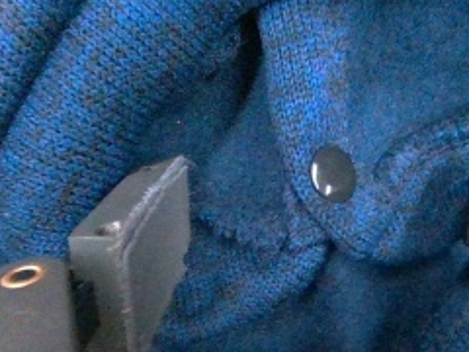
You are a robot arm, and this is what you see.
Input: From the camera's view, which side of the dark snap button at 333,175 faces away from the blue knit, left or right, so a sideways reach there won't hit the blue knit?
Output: left
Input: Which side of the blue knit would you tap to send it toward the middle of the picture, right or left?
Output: right
